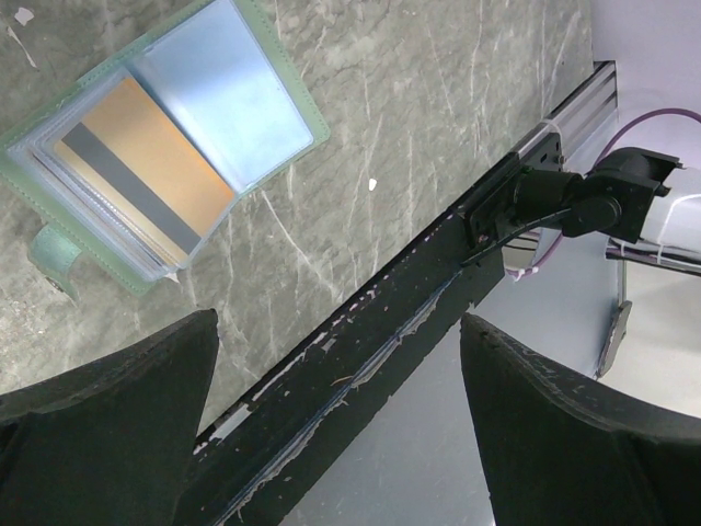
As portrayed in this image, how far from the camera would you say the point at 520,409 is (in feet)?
0.306

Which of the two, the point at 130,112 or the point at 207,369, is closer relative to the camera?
the point at 207,369

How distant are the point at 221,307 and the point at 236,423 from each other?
3.59 inches

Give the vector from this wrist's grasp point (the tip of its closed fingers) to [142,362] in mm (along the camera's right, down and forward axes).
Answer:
(-40, 3, -49)

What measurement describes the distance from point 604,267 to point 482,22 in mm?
527

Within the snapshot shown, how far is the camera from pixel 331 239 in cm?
37.1

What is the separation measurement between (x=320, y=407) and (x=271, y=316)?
0.340 feet

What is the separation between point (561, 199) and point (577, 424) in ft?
1.490

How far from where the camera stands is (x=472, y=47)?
0.439 meters

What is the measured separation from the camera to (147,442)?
10.1cm

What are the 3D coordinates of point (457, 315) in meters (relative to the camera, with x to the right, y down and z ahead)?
(0.115, 0.056, 0.508)

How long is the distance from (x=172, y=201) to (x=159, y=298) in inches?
2.54

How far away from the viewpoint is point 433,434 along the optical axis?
531 mm

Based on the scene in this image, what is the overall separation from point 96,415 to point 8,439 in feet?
0.067

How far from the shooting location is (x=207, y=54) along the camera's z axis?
0.250m

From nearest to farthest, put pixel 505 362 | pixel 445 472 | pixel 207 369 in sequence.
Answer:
pixel 505 362, pixel 207 369, pixel 445 472

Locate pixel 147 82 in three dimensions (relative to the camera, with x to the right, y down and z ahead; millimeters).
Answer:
(-105, -94, 246)

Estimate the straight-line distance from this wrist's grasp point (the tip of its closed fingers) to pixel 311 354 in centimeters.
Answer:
23.9

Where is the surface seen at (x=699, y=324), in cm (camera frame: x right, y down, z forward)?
(75.6, 13.4, 100.4)

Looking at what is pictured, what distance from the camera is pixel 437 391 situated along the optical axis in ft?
1.691

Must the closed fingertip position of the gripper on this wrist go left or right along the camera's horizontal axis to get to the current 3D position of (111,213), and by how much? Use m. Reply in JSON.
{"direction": "left", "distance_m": 0.117}

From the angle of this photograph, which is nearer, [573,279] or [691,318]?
[573,279]

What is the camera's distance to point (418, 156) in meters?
0.420

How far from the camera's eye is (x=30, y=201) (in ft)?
0.755

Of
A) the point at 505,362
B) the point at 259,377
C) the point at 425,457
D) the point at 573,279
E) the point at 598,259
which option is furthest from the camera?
the point at 598,259

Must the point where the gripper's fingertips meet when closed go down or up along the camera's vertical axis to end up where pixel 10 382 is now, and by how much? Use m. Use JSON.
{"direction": "down", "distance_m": 0.043}

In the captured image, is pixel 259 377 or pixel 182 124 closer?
pixel 182 124
